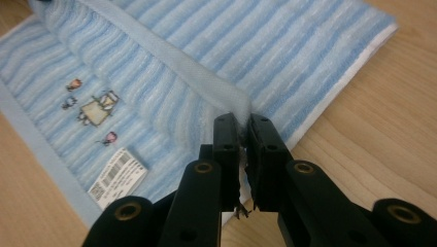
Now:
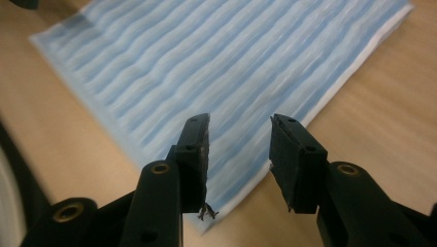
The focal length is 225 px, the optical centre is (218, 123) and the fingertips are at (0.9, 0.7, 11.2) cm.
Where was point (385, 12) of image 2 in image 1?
[377, 23]
